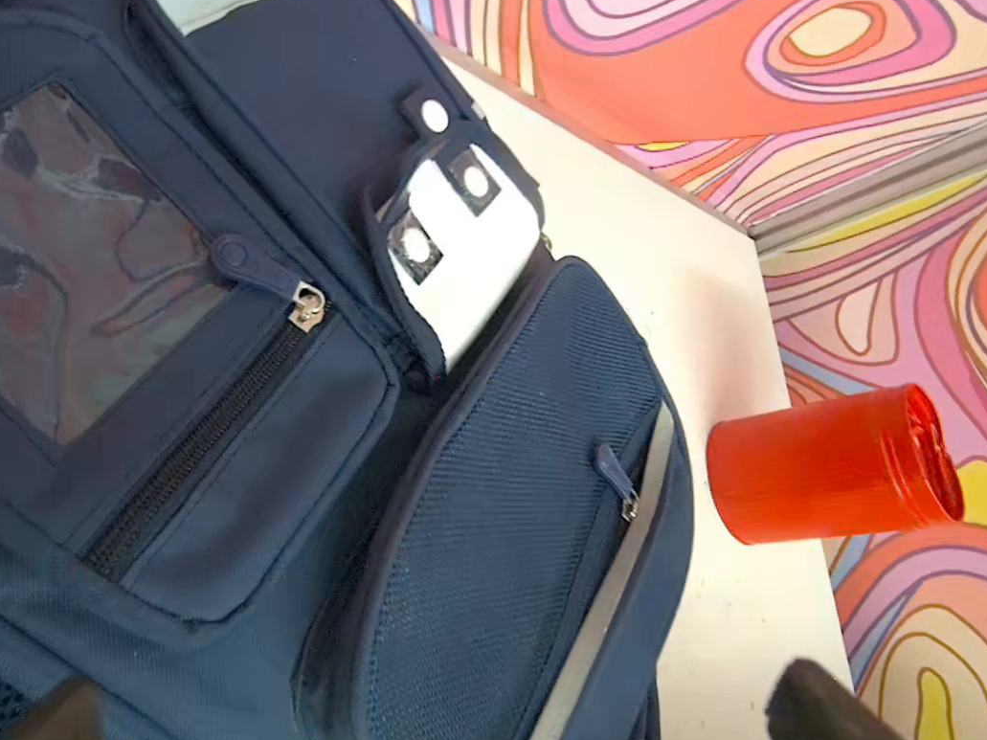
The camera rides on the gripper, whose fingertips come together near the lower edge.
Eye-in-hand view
**fingertips—the backpack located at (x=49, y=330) distance, in centimetres? No need to be exact.**
14 cm, roughly.

